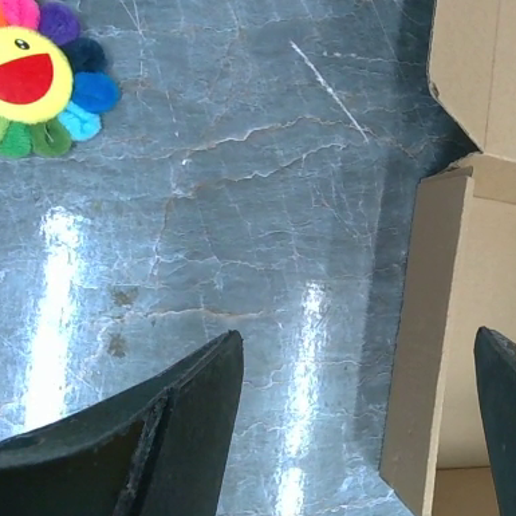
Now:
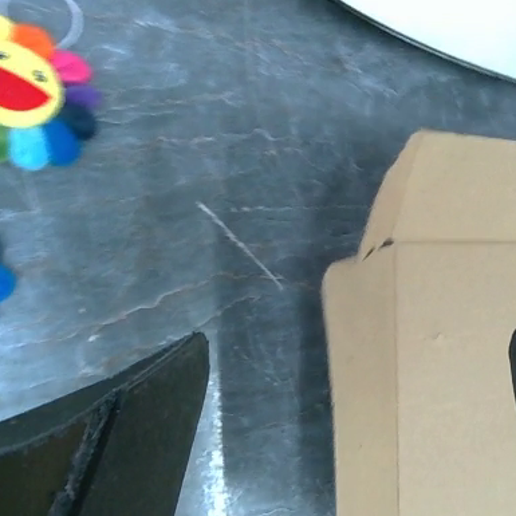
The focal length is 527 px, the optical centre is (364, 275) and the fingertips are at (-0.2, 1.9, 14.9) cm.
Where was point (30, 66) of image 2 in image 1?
out of view
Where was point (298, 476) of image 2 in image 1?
[369, 332]
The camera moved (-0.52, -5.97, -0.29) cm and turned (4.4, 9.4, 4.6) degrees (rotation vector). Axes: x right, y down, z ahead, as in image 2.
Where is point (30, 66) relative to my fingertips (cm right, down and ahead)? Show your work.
Match in image 1: out of view, so can't triangulate
Depth: about 22.9 cm
Right of the camera: about -14.7 cm
Down from the camera: about -9.2 cm
Offset = (right, down, depth) - fingertips = (-14.7, -9.2, 22.9) - (-0.2, 1.9, 14.9) = (-14.5, -11.1, 8.0) cm
Between the fingers? no
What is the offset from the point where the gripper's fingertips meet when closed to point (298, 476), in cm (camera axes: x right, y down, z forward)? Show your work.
Match in image 1: (369, 332)
Lens distortion: small
Corrected for the turn = (369, 332) rotated by (-4.4, -9.4, -4.6) degrees = (288, 377)
Disparity in y = 377 - 476 = -99 px
Pixels from centre = 377 - 275 = 102 px
Depth = (focal length * move down - pixels from centre * move ahead) / disparity = (527 * (-5.97) - 102 * (-0.29)) / (-99) = (-3146.19 - (-29.58)) / (-99) = -3116.61 / (-99) = 31.5 cm
Right of the camera = (x - centre x) * depth / focal length = (298 - 364) * 31.5 / 527 = -3.9 cm
Down from the camera = (y - centre y) * depth / focal length = (476 - 275) * 31.5 / 527 = 12.0 cm
Offset = (right, down, depth) - fingertips = (-3.9, 12.0, 31.5) - (-0.2, 1.9, 14.9) = (-3.7, 10.1, 16.6) cm
Between the fingers? no
